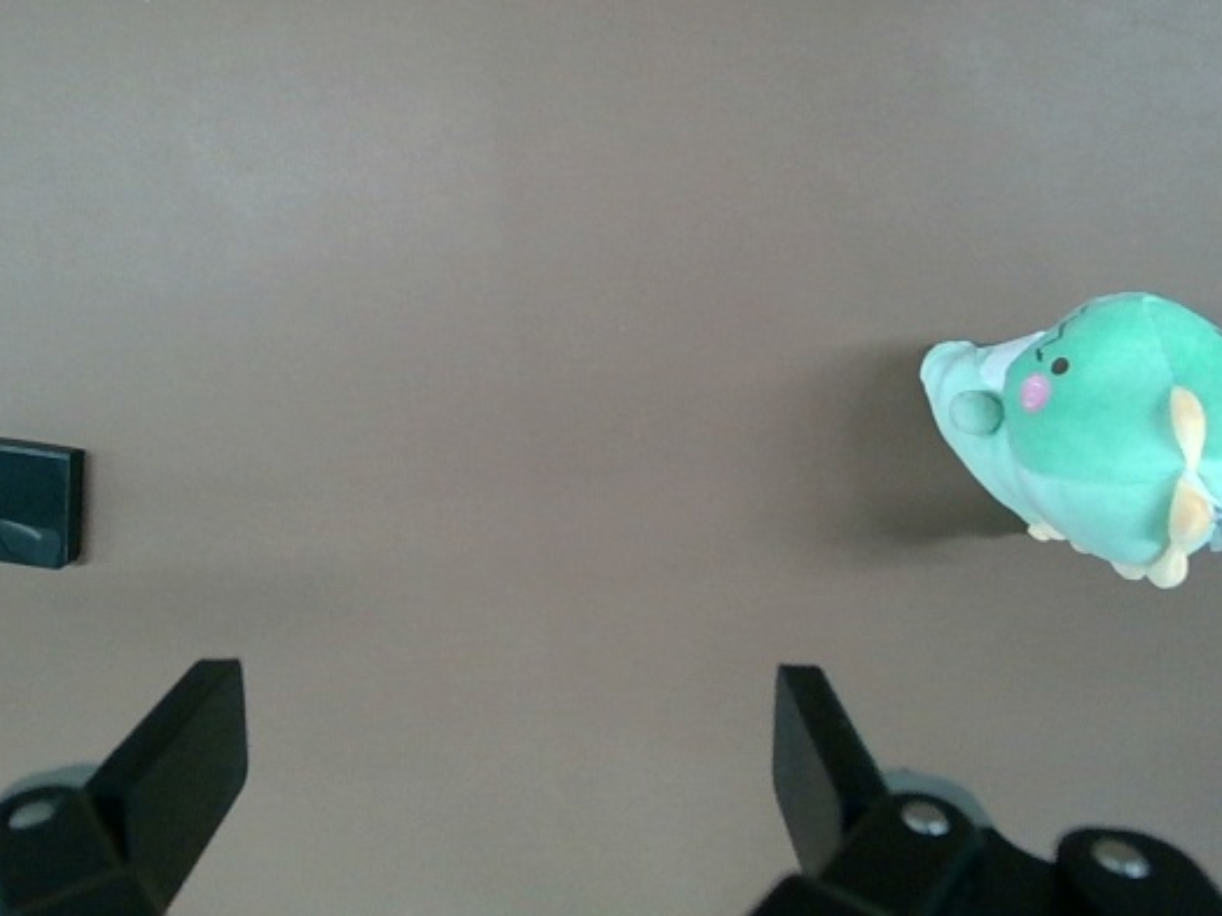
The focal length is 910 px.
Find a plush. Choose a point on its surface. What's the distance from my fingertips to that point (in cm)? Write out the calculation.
Where the fingertips would meet: pixel (518, 688), depth ≈ 16.4 cm
Plush: pixel (1115, 426), depth ≈ 38.2 cm
Forward = object depth - fingertip depth = 38.2 - 16.4 = 21.8 cm
Right of the fingertips ≈ 23.9 cm
Down from the fingertips ≈ -3.1 cm
Distance = √(forward² + right² + down²) = √(21.8² + 23.9² + (-3.1)²) = 32.5 cm
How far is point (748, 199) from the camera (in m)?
0.559
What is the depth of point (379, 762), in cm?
63.2
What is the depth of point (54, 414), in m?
0.622
